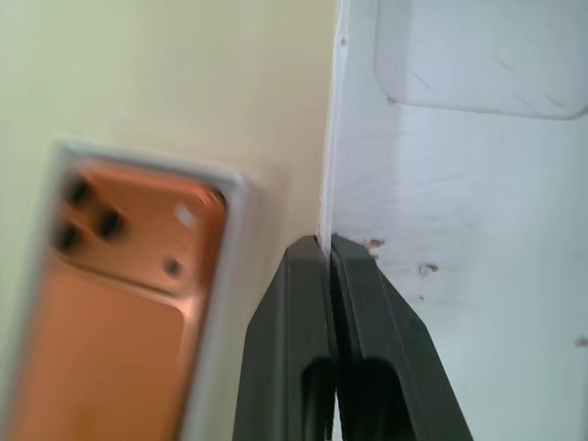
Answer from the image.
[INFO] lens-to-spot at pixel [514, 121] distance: 108mm
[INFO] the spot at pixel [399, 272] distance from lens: 107mm
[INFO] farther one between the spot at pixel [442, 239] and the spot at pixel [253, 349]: the spot at pixel [442, 239]
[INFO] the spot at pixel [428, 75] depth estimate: 109mm
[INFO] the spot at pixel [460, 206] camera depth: 107mm
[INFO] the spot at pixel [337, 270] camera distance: 75mm
